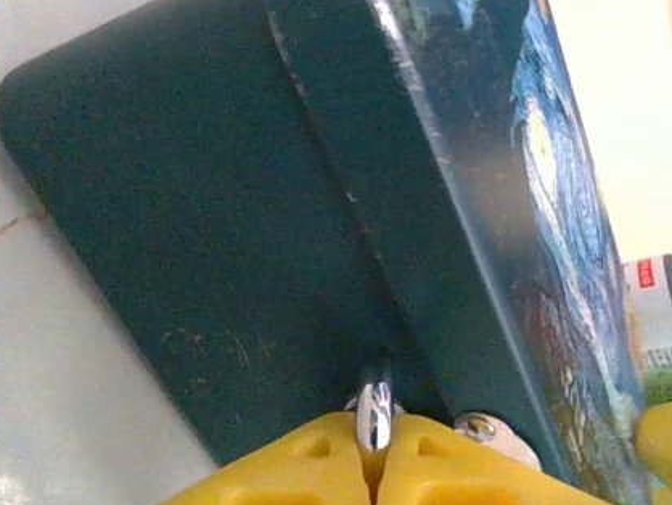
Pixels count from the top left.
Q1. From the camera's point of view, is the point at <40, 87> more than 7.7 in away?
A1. Nope.

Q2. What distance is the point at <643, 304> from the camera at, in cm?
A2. 28.9 cm.

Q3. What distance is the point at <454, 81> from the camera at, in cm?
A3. 8.4 cm.

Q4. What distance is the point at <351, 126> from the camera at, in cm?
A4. 7.6 cm.

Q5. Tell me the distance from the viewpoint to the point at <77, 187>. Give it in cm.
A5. 10.2 cm.

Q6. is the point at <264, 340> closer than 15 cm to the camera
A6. Yep.

